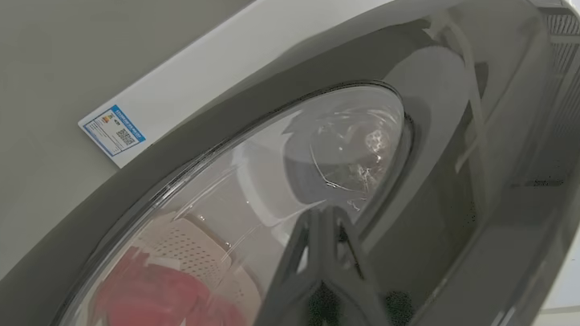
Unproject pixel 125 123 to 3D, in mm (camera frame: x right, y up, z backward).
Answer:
(-236, 58, -587)

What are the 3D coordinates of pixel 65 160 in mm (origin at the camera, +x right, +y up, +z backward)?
(-329, 4, -607)

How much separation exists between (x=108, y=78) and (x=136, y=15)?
15.1 cm

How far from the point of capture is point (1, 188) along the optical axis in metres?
0.538

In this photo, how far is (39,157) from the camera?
57.9cm

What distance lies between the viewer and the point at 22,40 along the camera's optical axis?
1.931 feet

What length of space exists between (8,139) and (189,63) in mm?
287

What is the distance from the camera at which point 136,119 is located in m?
0.574

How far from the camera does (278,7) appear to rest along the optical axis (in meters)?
0.386

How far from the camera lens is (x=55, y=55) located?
0.623m

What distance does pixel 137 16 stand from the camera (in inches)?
29.65

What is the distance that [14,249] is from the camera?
53.5 centimetres

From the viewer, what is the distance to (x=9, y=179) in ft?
1.791

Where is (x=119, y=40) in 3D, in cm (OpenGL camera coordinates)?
(-30.1, 21.7, -71.3)
